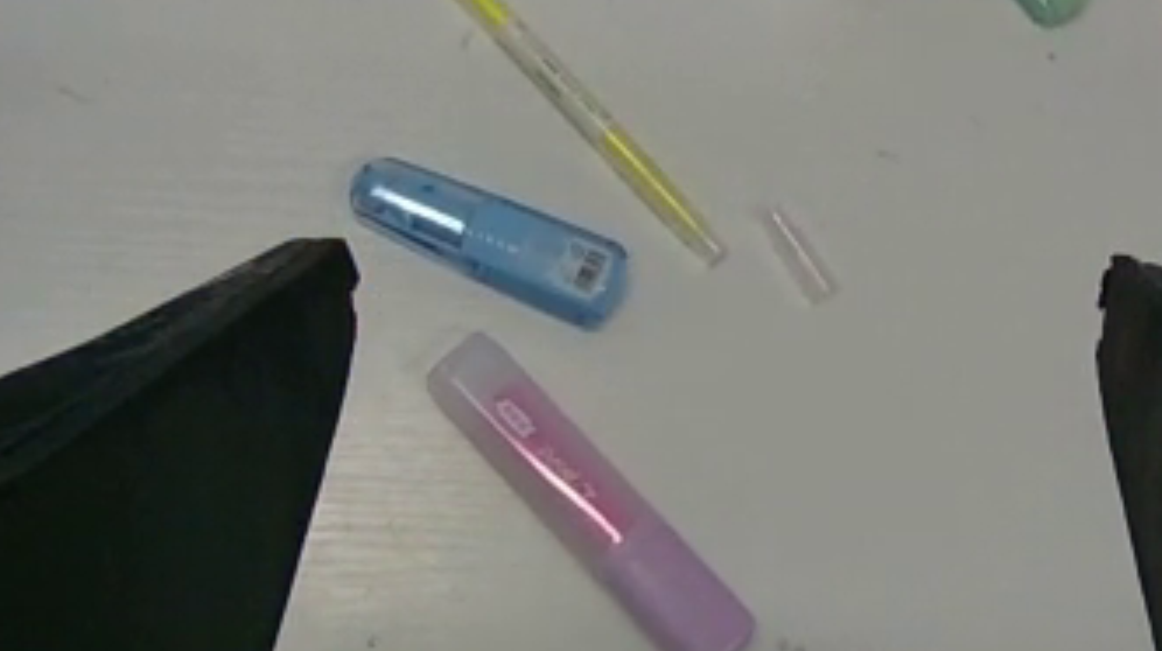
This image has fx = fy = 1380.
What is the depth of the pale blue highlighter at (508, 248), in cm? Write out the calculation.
True size ≈ 8.6 cm
Endpoints: (351, 185), (621, 293)
Size in pixels = √((621 − 351)² + (293 − 185)²) = 291 px
Depth = focal length × true size ÷ size in pixels = 1380 × 8.6 ÷ 291 = 40.8 cm
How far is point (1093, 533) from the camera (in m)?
0.434
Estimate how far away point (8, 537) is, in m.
0.084
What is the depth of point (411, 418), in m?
0.395
